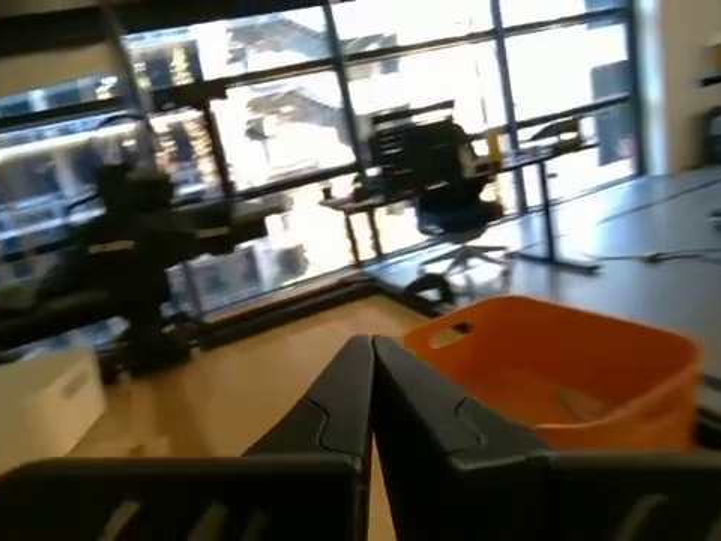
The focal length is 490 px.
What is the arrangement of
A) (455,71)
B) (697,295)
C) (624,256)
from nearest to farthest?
(697,295) → (624,256) → (455,71)

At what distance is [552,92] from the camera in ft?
15.36

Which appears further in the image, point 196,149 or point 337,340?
point 196,149

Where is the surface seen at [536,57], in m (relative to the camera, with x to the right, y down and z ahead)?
(1.608, -1.948, 4.550)

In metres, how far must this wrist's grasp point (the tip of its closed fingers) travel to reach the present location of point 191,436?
0.46

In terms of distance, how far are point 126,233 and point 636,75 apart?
5644 mm

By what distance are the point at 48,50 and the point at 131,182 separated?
3078 millimetres

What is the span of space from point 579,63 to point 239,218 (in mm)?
4678

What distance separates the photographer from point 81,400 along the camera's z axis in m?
0.55

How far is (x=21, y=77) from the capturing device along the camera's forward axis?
285.2cm

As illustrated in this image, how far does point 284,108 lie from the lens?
370.0 centimetres

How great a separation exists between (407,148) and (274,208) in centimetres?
147.7

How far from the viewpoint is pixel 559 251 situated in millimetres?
3563

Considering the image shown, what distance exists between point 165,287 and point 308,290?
0.25 m

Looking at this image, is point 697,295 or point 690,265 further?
point 690,265

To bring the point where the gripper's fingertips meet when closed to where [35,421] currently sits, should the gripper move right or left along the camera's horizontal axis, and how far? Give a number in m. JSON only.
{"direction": "left", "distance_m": 0.340}

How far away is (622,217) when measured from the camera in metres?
4.13

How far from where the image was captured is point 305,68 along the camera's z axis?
3.71 m

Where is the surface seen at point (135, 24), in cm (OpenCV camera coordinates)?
(-151.0, -165.0, 315.4)

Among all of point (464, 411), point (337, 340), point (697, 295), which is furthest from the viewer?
point (697, 295)

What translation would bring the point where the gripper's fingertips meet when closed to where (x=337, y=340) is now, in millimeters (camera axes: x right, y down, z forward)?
(-36, 77, 560)

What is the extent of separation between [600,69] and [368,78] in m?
2.44

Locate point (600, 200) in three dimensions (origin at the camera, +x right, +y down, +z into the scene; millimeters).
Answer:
(2267, -664, 4765)

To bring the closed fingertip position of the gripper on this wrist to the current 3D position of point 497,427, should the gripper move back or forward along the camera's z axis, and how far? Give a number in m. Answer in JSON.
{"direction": "back", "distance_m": 0.043}

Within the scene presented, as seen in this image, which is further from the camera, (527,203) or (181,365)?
(527,203)

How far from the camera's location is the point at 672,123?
498.4 centimetres

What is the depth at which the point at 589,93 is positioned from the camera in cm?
483.1
